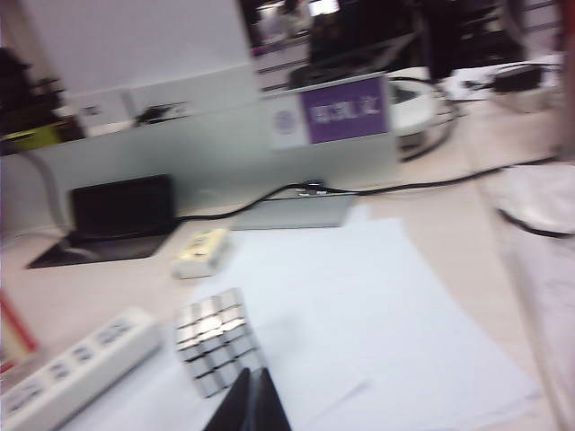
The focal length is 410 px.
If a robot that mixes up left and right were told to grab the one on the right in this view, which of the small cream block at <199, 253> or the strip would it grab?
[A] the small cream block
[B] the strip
B
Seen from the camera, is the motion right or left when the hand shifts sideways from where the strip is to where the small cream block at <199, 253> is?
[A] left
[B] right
B
